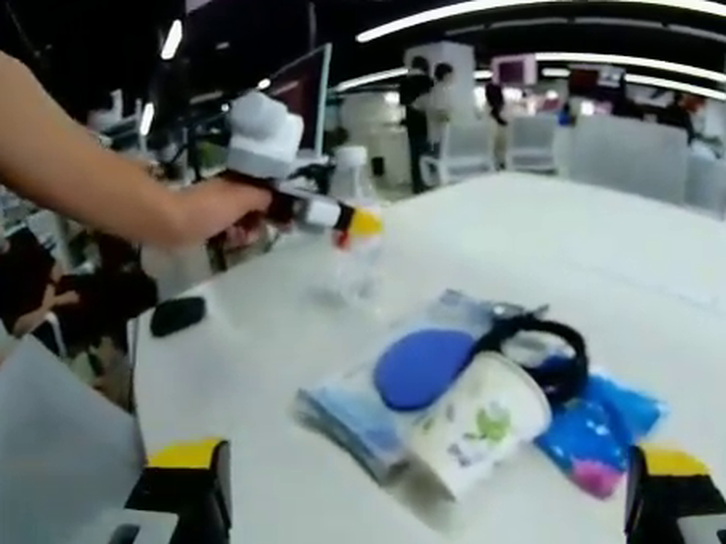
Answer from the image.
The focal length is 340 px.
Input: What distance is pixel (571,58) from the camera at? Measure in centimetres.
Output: roughly 392.6 cm
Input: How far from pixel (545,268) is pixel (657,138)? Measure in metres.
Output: roughly 0.965 m
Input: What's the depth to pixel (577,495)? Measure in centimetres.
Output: roughly 15.4 cm
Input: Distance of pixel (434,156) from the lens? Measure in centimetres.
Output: roughly 268.6 cm
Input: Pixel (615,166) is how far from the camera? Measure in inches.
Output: roughly 36.5 in
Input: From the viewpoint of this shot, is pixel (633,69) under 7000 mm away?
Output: yes
